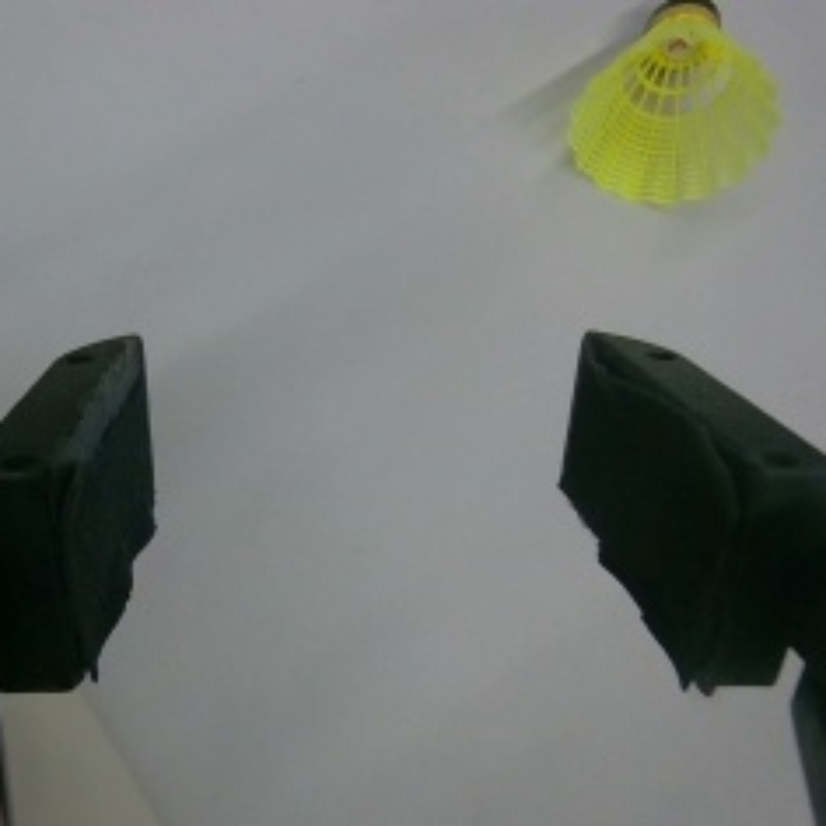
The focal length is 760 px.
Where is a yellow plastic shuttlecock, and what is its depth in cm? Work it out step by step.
Position in the image: (677, 117)
Edge pixels: (616, 60), (744, 175)
Size in the image = √((744 - 616)² + (175 - 60)²) = 172 px
Real size ≈ 6.1 cm
Depth = focal length × real size / size in the image = 760 × 6.1 / 172 = 27.0 cm
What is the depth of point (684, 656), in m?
0.083
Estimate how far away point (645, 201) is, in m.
0.289
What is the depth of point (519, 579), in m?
0.257
